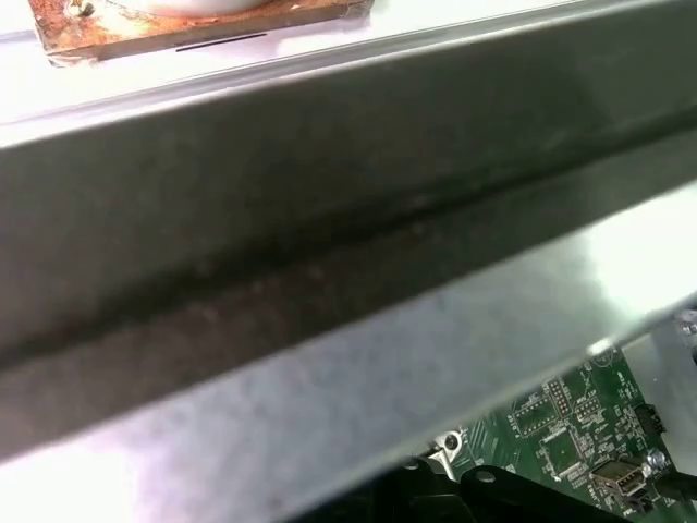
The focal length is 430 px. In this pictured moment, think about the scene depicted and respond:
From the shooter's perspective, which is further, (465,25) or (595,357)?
(465,25)

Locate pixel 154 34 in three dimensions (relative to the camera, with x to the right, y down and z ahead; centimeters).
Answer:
(-8.6, -10.4, 19.2)

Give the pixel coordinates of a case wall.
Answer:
[327,251]

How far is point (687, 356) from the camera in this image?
0.732 feet

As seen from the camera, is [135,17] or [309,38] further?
[309,38]

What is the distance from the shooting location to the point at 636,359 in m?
0.22

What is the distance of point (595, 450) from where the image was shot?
0.610 ft

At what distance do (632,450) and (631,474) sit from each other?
0.02 m

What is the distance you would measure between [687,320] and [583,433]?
97 millimetres

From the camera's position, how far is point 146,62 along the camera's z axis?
19.7 cm

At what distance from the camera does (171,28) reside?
194 mm

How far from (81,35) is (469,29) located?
0.20 m

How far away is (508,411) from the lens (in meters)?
0.18

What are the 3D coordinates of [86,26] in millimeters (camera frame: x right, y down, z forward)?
(-112, -104, 185)

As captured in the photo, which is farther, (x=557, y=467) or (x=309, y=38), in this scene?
(x=309, y=38)

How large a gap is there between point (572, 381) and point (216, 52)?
0.23 m

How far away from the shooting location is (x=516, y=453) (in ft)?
0.58

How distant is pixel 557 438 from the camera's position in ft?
0.60
